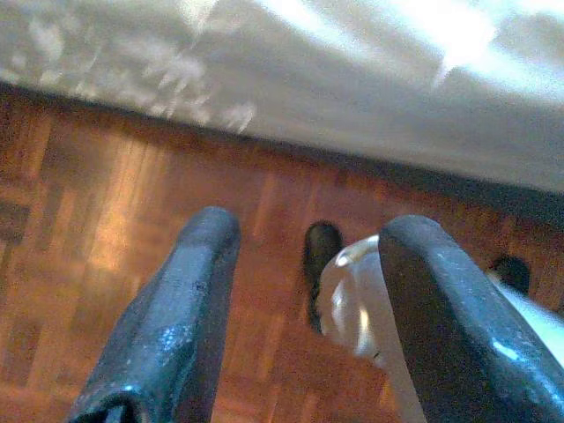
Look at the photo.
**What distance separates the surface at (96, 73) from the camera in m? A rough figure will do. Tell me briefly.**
Estimated at 0.30 metres.

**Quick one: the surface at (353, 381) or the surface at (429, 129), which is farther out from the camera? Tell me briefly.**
That would be the surface at (353, 381).

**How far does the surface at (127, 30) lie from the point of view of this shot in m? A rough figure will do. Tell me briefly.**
Around 0.27 metres.

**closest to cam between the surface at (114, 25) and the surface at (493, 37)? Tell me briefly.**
The surface at (493, 37), by the look of it.

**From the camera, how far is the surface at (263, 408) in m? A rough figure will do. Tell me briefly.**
Roughly 0.72 metres from the viewpoint.

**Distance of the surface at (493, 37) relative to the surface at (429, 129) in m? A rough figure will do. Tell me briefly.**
About 0.07 metres apart.

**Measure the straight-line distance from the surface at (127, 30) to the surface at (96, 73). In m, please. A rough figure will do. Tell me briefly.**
Approximately 0.06 metres.

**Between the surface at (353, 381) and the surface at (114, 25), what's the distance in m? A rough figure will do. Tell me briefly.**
Just about 0.71 metres.

